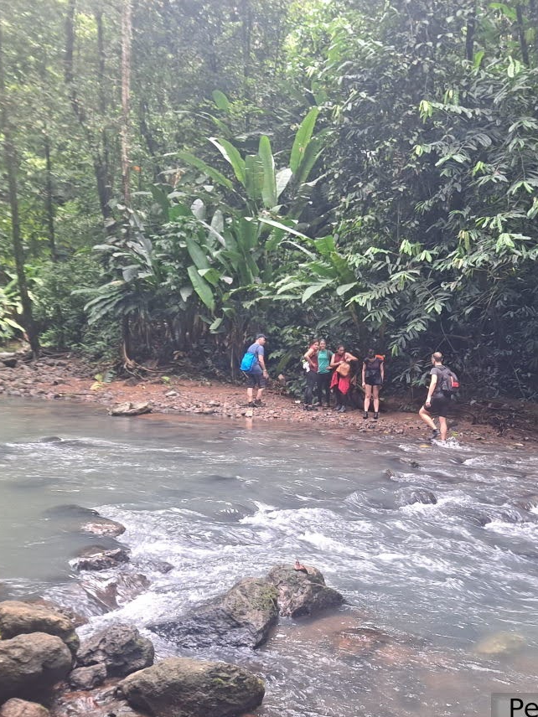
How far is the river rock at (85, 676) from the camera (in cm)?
402.7
